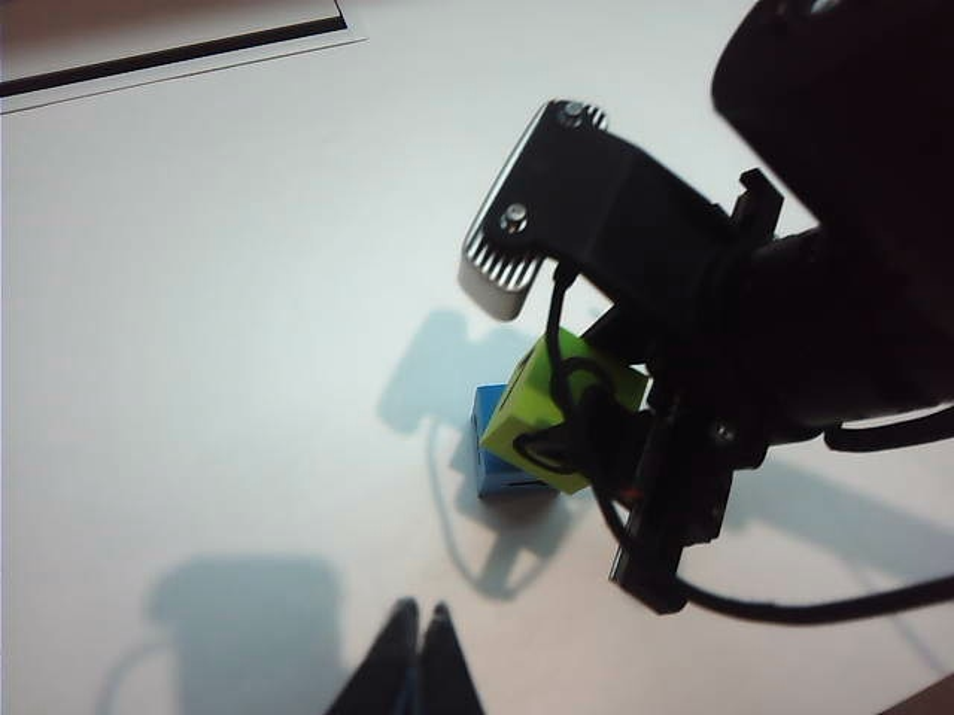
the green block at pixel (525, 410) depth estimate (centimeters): 28
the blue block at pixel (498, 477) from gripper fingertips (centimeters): 27
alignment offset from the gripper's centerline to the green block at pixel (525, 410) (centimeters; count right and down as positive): [2, 8]
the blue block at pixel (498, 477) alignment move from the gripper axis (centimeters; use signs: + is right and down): [1, 15]
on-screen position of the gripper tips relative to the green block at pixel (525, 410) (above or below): below
